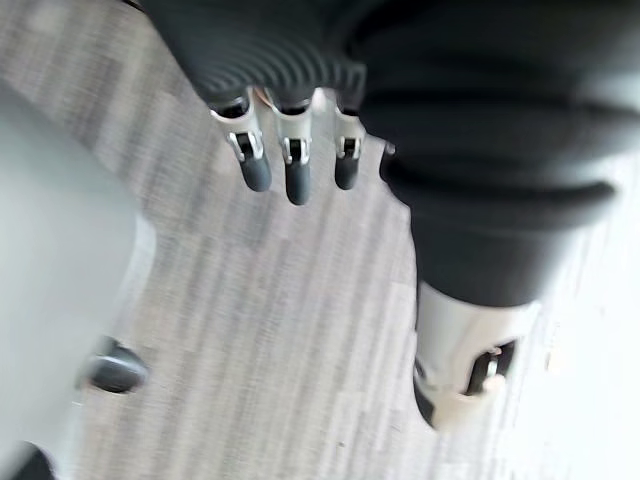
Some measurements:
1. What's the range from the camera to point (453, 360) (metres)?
0.082
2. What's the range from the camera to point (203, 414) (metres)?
0.575
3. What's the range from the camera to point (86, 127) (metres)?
0.476
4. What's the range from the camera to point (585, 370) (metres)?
1.270
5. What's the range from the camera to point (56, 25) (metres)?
0.454
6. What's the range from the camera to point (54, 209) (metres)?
0.123
